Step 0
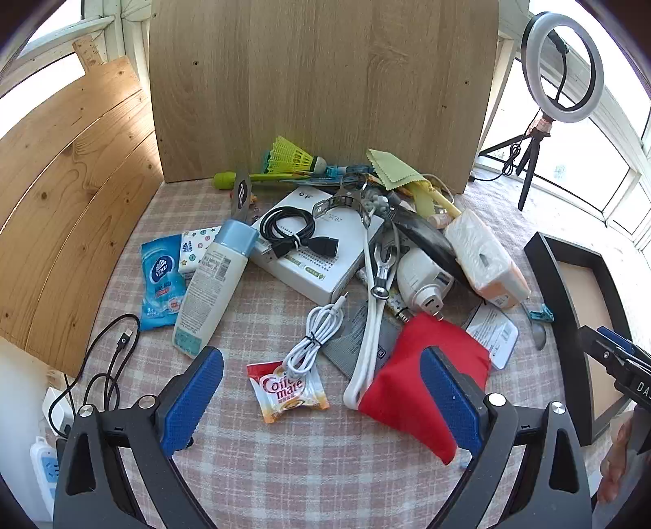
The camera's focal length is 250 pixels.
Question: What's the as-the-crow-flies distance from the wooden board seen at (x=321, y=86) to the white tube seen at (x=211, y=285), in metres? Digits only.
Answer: 0.301

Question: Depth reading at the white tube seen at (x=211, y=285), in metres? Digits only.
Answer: 0.218

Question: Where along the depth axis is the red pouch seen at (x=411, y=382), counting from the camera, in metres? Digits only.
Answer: 0.172

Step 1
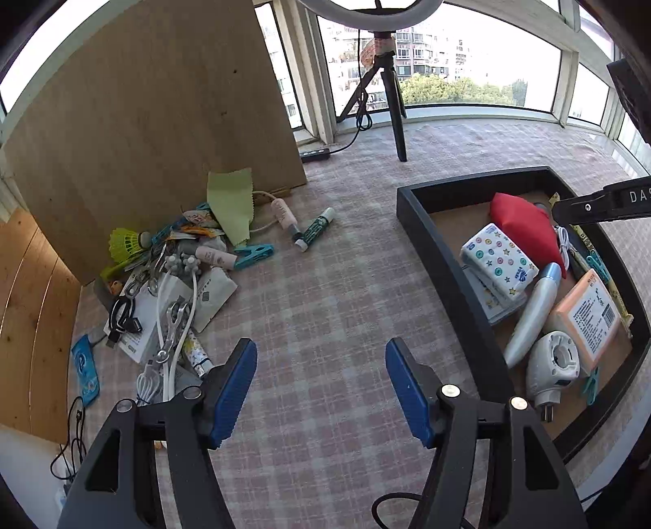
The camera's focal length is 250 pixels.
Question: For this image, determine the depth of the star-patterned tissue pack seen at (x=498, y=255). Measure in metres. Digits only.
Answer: 0.194

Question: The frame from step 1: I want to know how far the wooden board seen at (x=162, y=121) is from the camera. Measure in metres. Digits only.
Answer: 0.248

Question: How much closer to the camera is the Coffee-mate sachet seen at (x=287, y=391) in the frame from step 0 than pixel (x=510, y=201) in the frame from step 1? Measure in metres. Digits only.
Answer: 0.038

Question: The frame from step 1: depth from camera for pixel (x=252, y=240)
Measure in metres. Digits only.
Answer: 0.333

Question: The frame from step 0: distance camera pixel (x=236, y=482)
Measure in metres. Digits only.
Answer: 0.155

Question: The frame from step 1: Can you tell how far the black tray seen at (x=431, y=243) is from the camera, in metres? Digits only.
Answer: 0.235

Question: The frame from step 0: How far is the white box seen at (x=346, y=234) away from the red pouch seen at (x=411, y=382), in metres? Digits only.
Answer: 0.164

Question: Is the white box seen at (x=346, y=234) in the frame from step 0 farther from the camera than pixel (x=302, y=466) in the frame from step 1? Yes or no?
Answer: Yes.

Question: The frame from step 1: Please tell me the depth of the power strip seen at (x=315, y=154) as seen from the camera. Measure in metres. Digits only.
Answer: 0.401

